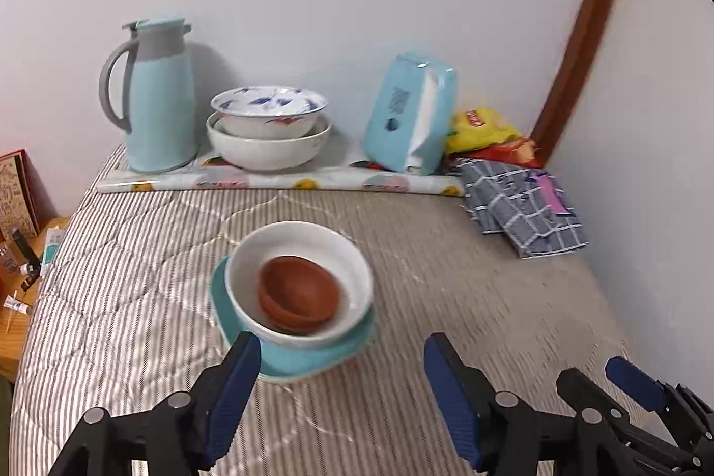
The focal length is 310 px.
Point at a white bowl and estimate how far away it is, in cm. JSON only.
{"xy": [315, 242], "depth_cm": 29.5}
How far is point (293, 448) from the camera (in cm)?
22.6
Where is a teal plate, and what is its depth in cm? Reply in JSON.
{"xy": [284, 364], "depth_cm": 25.3}
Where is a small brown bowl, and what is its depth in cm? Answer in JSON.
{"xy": [297, 293], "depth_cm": 26.9}
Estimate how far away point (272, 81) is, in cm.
49.6
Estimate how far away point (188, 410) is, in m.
0.069
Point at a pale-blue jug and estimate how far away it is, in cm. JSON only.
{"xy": [156, 120], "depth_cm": 36.7}
